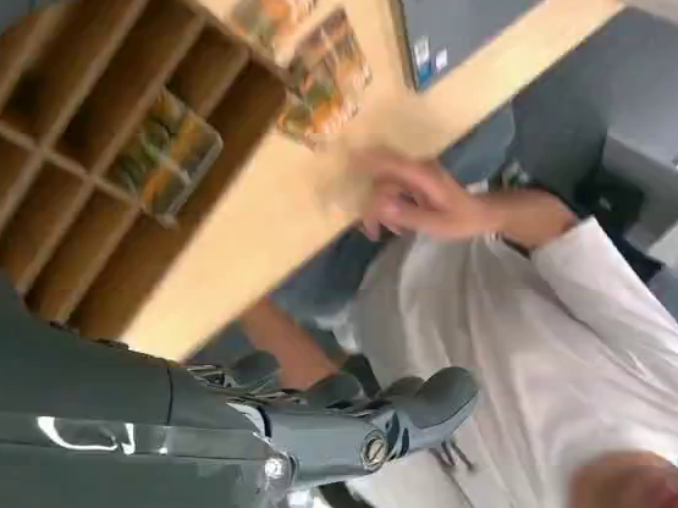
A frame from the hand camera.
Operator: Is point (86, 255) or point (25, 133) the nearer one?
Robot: Point (25, 133).
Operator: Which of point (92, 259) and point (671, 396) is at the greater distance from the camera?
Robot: Point (671, 396).
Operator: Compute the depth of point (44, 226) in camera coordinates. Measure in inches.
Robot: Around 10.9 inches.
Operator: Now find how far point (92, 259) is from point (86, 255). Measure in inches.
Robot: Around 0.2 inches.
